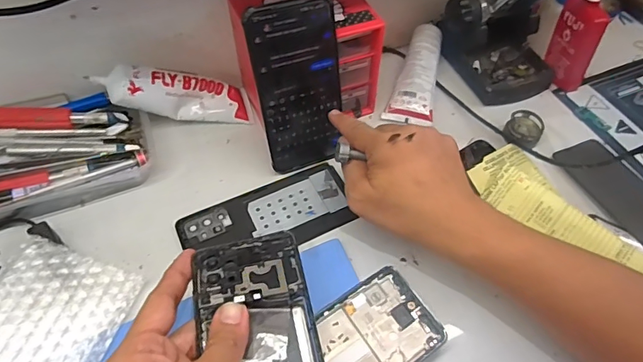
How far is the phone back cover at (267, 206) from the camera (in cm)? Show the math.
Endpoints: (181, 247), (343, 182)
Real span ≈ 16.2 cm
Span in the image = √((343 - 181)² + (247 - 182)²) = 175 px
Focal length ≈ 450 px
Distance from the camera = focal length × real span / span in the image = 450 × 16.2 / 175 = 41.7 cm
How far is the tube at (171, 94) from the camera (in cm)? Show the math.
Endpoints: (92, 80), (248, 103)
Real span ≈ 16.0 cm
Span in the image = √((248 - 92)² + (103 - 80)²) = 158 px
Distance from the camera = focal length × real span / span in the image = 450 × 16.0 / 158 = 45.6 cm
